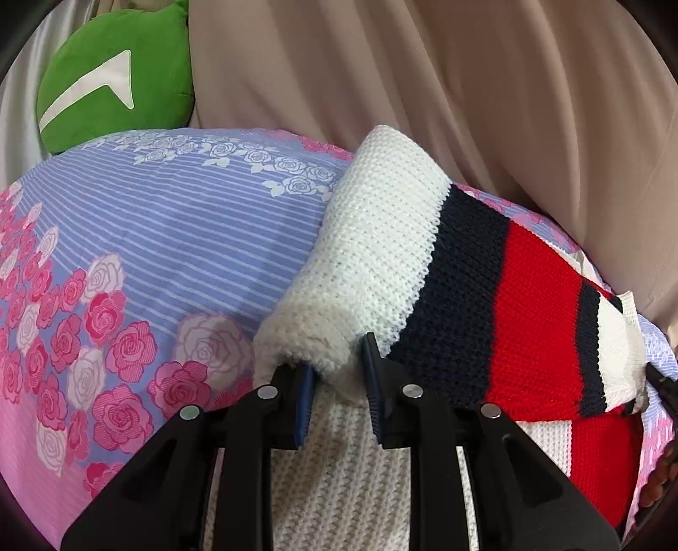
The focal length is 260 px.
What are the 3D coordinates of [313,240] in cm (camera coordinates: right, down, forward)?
(-1.4, -2.1, 15.2)

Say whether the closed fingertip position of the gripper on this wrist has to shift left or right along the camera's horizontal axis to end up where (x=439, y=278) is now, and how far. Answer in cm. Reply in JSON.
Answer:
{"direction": "right", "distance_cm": 5.5}

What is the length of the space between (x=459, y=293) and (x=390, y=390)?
0.251ft

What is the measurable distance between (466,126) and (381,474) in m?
0.317

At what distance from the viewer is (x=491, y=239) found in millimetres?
154

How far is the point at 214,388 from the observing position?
99 millimetres

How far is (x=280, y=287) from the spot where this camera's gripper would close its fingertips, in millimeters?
42

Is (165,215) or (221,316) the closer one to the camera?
(221,316)

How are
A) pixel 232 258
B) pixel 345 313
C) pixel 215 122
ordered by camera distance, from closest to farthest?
pixel 345 313 → pixel 232 258 → pixel 215 122

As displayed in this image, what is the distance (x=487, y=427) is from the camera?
0.059 meters

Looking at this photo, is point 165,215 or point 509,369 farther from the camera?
point 165,215

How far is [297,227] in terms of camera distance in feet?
0.505

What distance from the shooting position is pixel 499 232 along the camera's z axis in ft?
0.521

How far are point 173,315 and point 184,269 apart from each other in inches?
1.08

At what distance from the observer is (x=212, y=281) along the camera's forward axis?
0.124 meters

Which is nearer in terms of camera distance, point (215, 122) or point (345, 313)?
point (345, 313)

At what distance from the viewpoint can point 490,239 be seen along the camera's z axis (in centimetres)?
15.4

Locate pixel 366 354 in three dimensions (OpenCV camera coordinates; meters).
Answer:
(0.011, 0.031, 0.100)

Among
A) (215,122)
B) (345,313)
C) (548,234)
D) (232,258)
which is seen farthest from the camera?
(215,122)

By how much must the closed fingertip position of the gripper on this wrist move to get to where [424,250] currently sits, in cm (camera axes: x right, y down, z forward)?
(4.8, -4.9, 0.8)

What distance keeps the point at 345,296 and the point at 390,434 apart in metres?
0.061

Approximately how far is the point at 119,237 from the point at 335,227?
0.140 meters

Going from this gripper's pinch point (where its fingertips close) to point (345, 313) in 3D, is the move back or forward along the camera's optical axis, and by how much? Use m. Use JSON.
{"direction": "back", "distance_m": 0.022}

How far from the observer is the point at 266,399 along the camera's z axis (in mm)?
74

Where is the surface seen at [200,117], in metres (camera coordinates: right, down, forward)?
(-0.203, -0.234, 0.293)

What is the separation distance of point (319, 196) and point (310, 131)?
18.2cm

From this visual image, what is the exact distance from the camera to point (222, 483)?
41 millimetres
